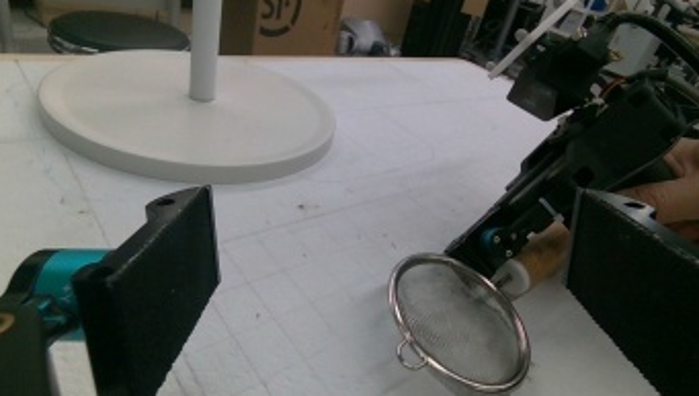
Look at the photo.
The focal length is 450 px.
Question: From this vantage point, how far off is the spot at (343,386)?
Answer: about 175 mm

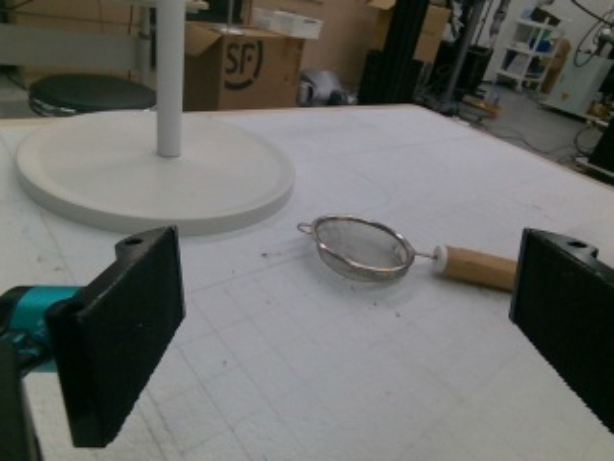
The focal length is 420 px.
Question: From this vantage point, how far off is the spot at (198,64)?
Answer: about 1708 mm

